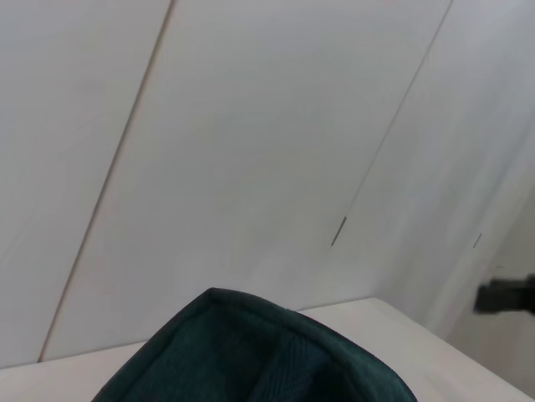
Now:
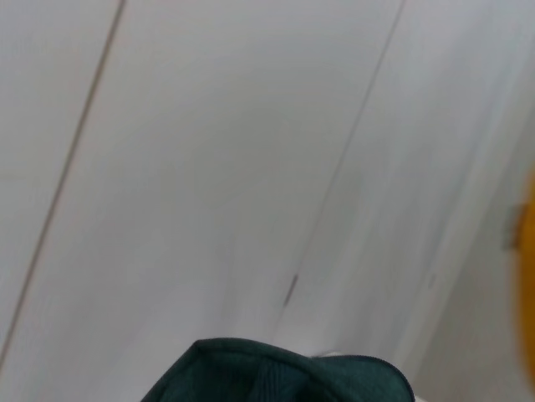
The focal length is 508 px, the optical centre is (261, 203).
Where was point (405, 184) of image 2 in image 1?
[463, 137]
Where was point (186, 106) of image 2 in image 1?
[257, 33]
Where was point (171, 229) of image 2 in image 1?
[232, 156]
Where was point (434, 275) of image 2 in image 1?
[479, 235]
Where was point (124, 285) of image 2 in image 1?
[186, 205]
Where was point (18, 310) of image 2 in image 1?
[93, 216]
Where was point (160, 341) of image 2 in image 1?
[214, 263]
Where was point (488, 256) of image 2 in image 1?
out of view
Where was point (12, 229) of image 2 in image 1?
[92, 139]
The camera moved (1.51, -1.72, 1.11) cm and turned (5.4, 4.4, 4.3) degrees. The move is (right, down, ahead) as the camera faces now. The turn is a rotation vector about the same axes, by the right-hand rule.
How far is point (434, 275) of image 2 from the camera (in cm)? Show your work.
In image 1: (479, 235)
Lens distortion: small
Without the rotation = (479, 235) rotated by (-5.4, -4.4, -4.3) degrees = (439, 267)
Shift in y = 267 - 275 = -8 px, too small to triangulate
Depth by eye ≈ 130.3 cm
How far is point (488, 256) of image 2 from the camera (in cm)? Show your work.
In image 1: out of view, so can't triangulate
Depth by eye ≈ 159.1 cm
